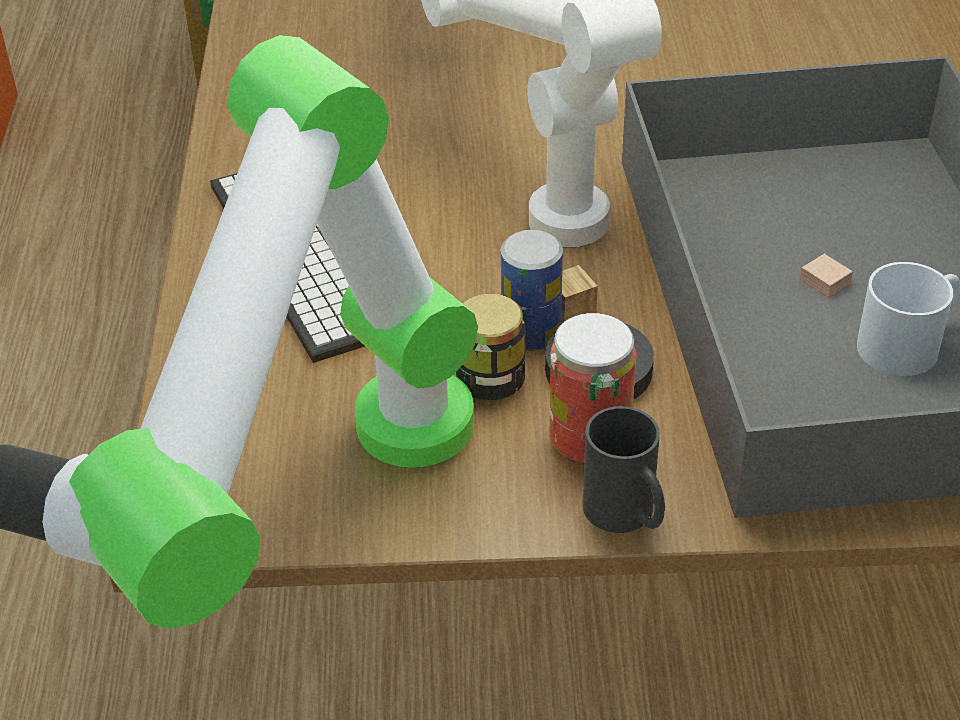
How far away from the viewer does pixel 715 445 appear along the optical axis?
5.226 feet

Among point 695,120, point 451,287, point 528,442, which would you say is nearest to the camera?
point 528,442

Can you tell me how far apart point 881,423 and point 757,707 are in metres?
0.776

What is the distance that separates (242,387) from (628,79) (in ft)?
3.772

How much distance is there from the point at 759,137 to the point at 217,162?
685 mm

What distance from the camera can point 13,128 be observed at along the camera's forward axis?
318.1cm

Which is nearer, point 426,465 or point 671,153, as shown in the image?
point 426,465

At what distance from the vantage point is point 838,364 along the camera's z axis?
5.556 ft

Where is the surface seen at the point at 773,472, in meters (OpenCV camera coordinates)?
(0.281, 0.108, 1.500)

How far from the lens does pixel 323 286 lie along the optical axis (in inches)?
70.16

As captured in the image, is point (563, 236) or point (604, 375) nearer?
point (604, 375)

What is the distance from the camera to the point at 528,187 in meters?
1.943

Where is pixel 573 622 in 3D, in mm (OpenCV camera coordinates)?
(133, 375, 2240)

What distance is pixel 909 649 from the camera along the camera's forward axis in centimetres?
219.6

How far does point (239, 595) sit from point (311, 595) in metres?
0.105

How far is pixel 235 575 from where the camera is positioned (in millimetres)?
1053

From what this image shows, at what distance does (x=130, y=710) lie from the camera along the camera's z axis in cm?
214.2
